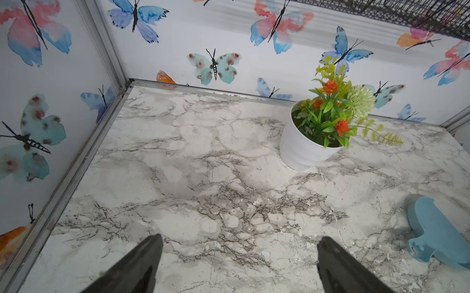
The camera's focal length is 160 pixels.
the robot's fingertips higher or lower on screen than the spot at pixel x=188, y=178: Lower.
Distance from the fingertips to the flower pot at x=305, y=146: 263 mm.
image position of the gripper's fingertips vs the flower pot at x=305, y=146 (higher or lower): Lower.
